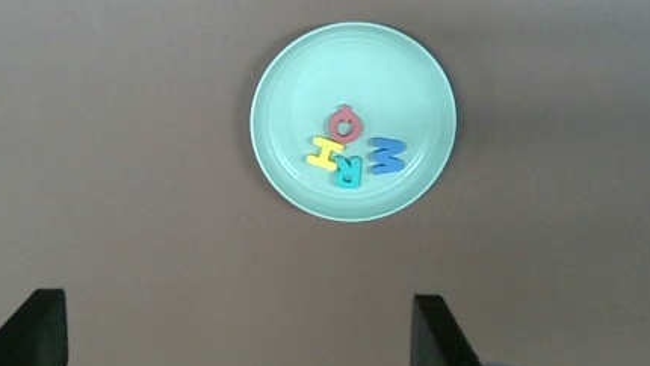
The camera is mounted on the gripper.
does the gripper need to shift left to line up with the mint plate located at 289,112 No.
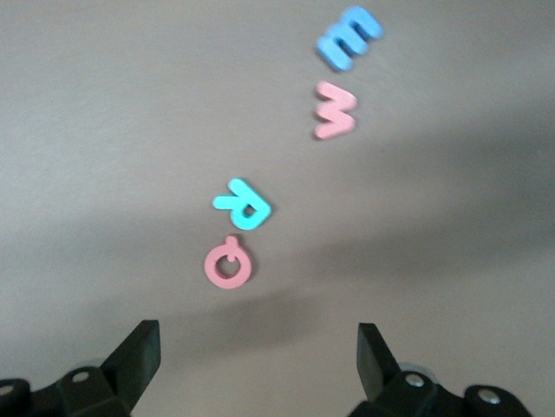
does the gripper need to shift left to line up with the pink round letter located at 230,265 Yes.
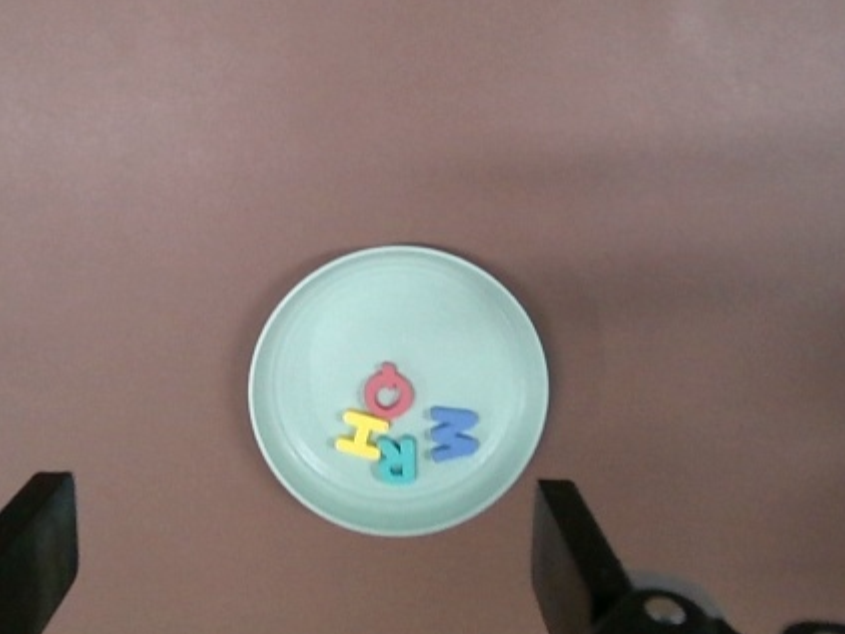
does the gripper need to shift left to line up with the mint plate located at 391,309 No.
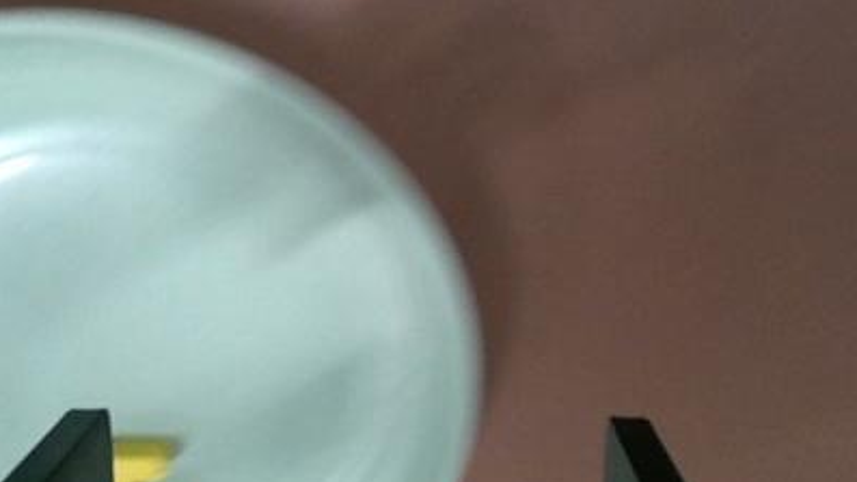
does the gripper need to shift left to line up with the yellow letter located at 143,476 Yes.
